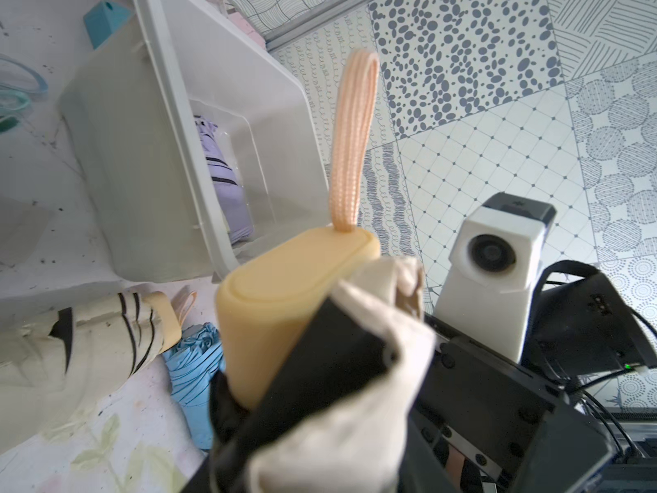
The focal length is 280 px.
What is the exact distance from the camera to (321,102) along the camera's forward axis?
737 millimetres

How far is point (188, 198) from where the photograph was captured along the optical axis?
7.38 inches

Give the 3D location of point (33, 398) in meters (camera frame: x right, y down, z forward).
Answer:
(-0.172, 0.083, 0.156)

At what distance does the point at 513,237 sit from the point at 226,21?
0.28 metres

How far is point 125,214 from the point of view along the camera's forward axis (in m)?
0.22

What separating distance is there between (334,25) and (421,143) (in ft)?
1.20

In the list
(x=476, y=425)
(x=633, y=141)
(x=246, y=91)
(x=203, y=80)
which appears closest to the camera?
(x=476, y=425)

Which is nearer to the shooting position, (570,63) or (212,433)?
(212,433)

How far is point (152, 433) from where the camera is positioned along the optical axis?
260 millimetres

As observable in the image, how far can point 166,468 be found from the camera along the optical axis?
266mm

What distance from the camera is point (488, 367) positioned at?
0.483ft

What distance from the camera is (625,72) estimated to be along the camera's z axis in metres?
0.54

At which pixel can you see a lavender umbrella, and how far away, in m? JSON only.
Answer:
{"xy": [224, 179], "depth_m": 0.359}

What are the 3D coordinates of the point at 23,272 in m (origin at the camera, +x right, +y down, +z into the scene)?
(-0.223, 0.018, 0.193)

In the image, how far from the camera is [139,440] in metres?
0.25

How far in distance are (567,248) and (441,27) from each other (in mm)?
536

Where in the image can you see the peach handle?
(284, 307)

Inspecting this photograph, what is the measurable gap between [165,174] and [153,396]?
0.682 ft

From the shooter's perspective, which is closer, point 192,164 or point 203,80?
point 192,164
